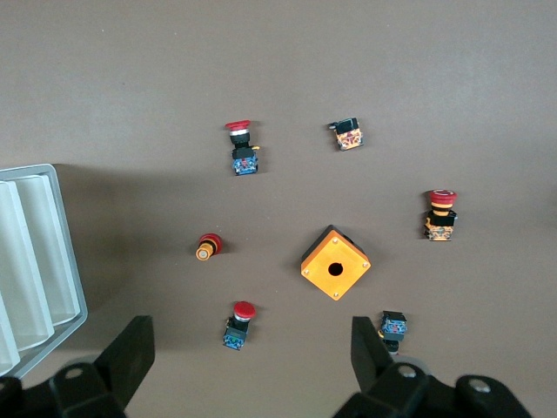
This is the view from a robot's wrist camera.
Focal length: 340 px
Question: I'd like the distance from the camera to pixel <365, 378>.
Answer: 12.6 cm

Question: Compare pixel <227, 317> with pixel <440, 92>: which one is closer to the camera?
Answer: pixel <440, 92>

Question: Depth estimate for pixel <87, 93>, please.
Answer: 51.5 cm

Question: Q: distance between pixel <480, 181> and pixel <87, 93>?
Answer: 61.9 cm

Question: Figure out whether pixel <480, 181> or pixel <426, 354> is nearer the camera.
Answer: pixel <480, 181>

